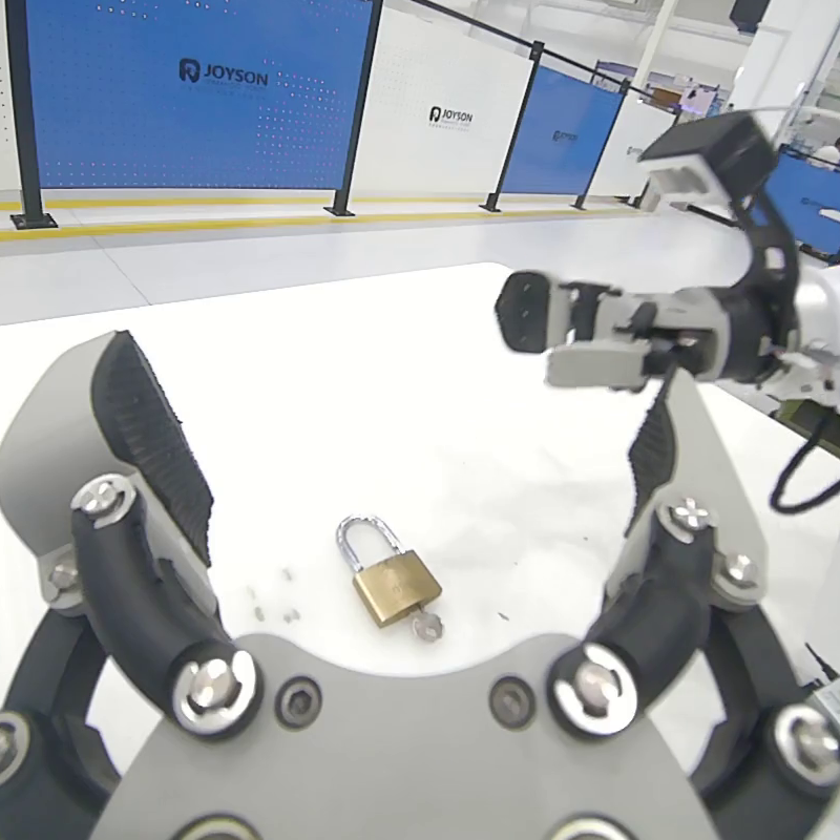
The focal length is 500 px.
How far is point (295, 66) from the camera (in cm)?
221.1
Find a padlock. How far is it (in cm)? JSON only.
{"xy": [400, 585], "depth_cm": 31.1}
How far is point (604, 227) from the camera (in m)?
4.048
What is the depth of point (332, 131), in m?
2.523
